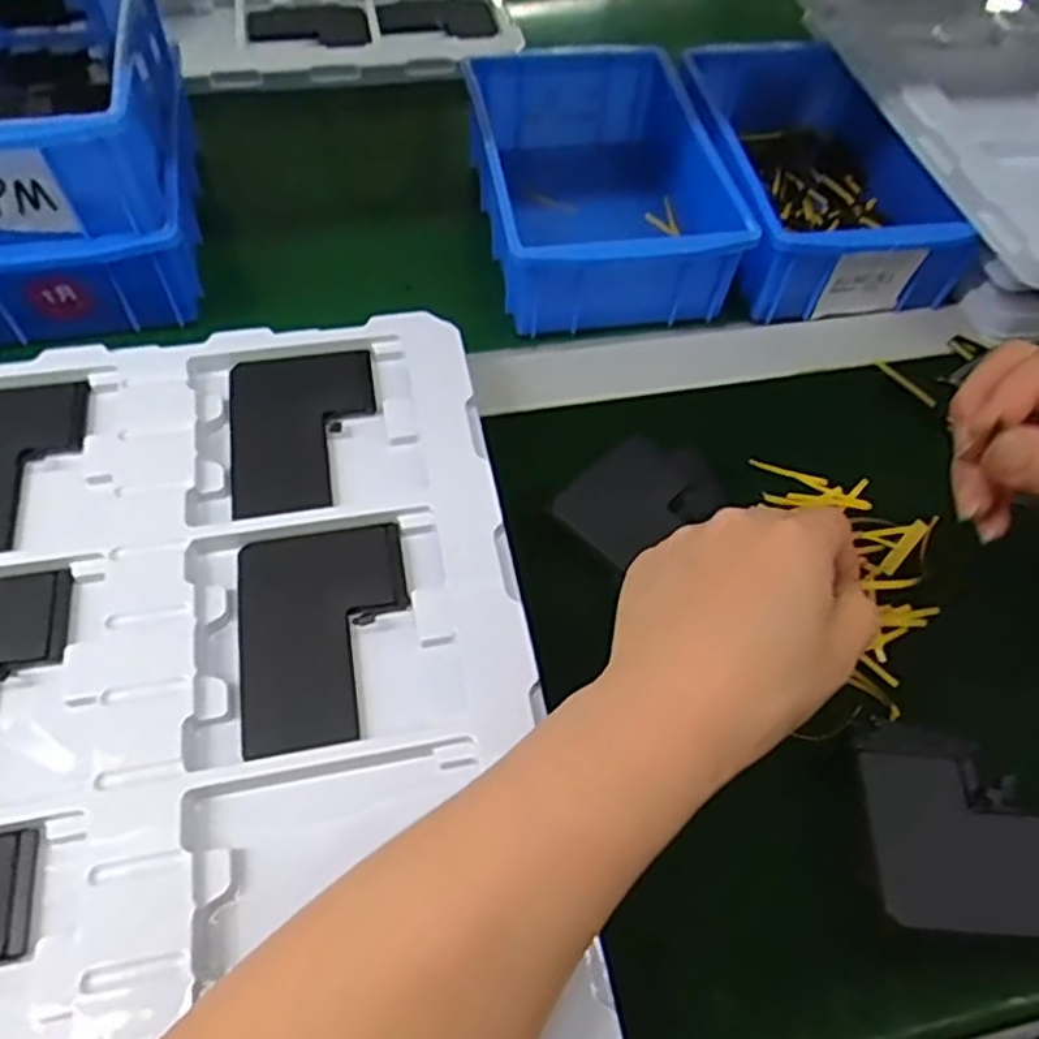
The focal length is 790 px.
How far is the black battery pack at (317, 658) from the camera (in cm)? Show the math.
Edges: (323, 531), (323, 747)
True size: about 8.4 cm
Size in the image = 747 - 531 = 216 px
Depth = focal length * true size / size in the image = 790 * 8.4 / 216 = 30.7 cm
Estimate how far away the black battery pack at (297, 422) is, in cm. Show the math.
Edges: (303, 356), (303, 510)
True size: about 7.0 cm
Size in the image = 510 - 356 = 154 px
Depth = focal length * true size / size in the image = 790 * 7.0 / 154 = 35.9 cm
